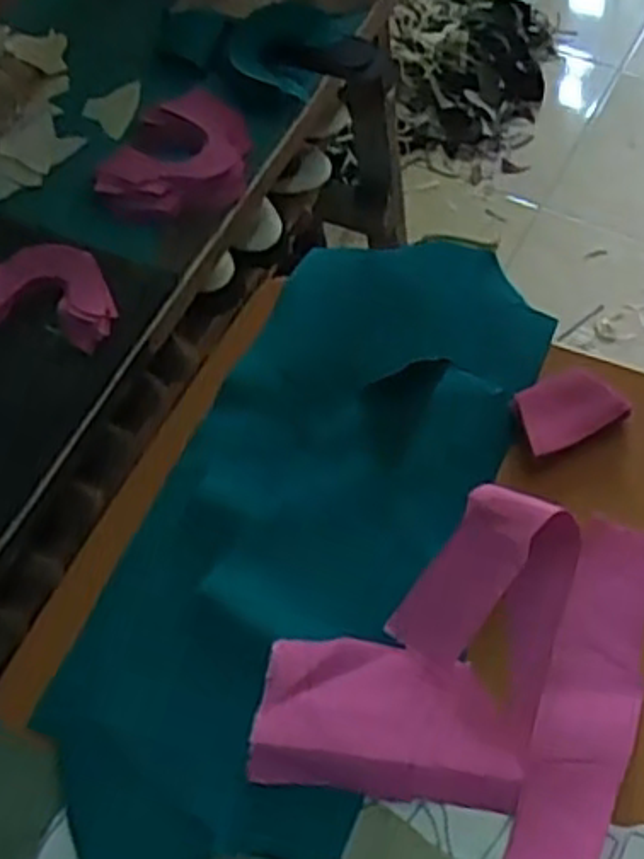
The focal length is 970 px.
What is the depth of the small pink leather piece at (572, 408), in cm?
72.8
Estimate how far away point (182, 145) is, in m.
0.994
